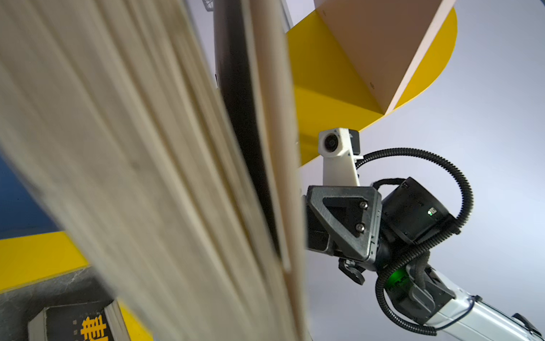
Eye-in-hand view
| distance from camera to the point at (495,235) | 71 centimetres |
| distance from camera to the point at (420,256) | 31 centimetres |
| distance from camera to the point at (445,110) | 72 centimetres |
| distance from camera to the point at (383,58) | 27 centimetres |
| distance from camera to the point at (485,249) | 71 centimetres |
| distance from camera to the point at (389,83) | 29 centimetres |
